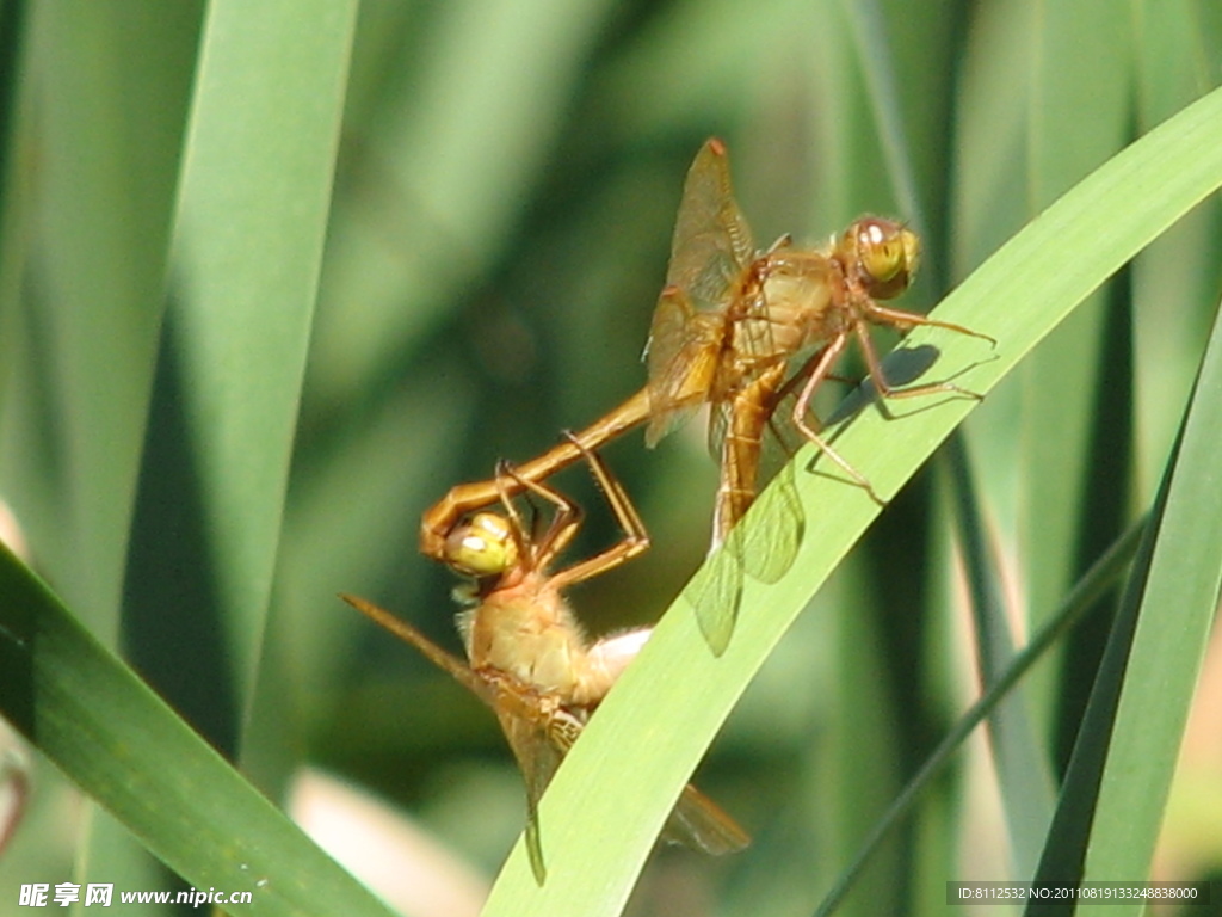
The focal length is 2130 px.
**Question:** If I'm looking through this camera, how far away is the dragonfly at (748, 363)? Tell me briefly.
**Answer:** Depth: 0.147 meters.

**Question:** What's the spatial distance between the dragonfly at (748, 363) and the spot at (574, 357)? Tell me briefly.
**Answer:** That's roughly 0.029 meters.

**Question:** For this image, is the spot at (647, 77) less than 0.23 meters away from the camera? True or false?
**Answer:** True

**Question:** What is the distance between the camera and the spot at (603, 184)? Tell me briefly.
**Answer:** Somewhere near 0.171 meters.

**Question:** I'm wondering how far the spot at (647, 77) is from the spot at (554, 674). Tell me briefly.
**Answer:** I'd say 0.050 meters.

**Question:** How far from the camera would you say the spot at (554, 674) is? Tell me briefly.
**Answer:** It's roughly 0.152 meters from the lens.

**Question:** From where this photo was taken, how far away is the spot at (574, 357)? Tell me briefly.
**Answer:** 0.173 meters or so.

